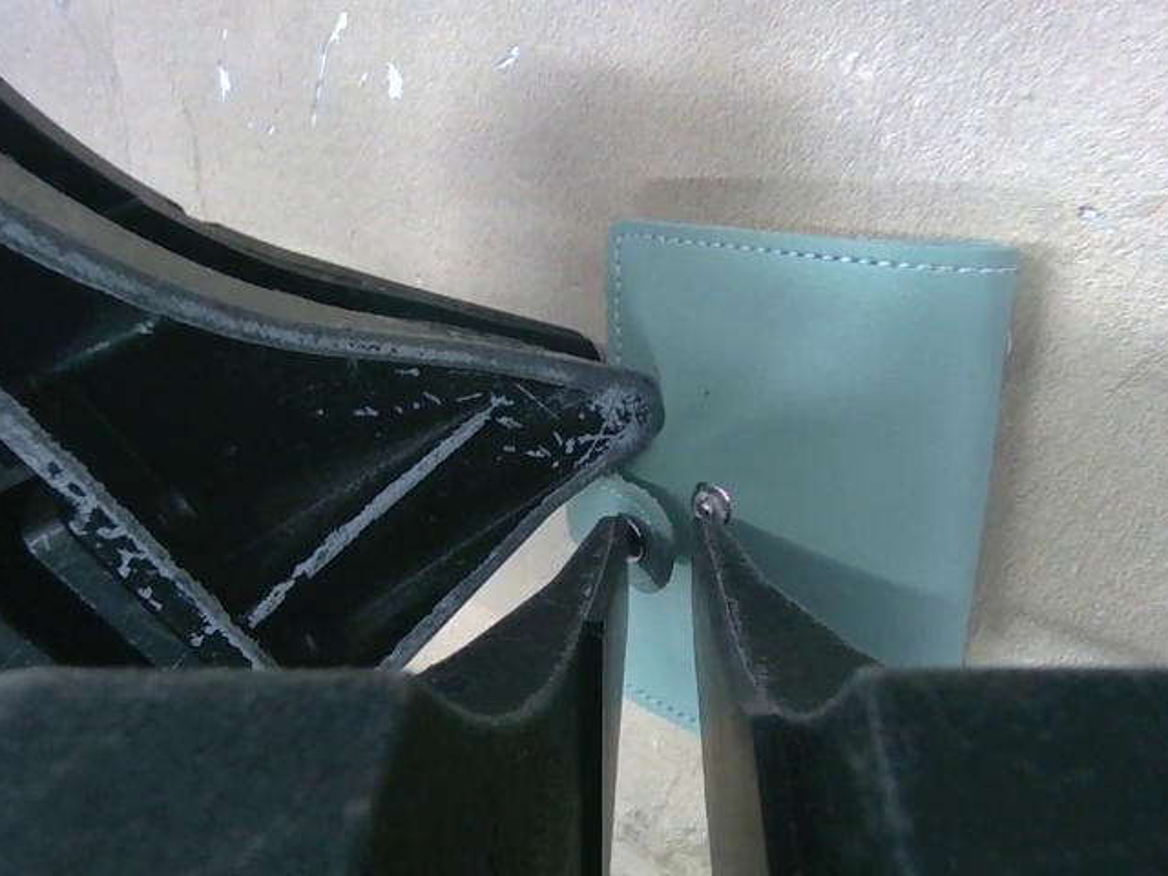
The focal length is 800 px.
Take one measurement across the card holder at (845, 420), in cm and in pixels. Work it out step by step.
Actual size ≈ 6.4 cm
Edges: (638, 458), (986, 509)
Apparent size = √((986 - 638)² + (509 - 458)²) = 352 px
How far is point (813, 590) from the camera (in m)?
0.14
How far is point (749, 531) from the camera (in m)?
0.15
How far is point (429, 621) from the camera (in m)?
0.13
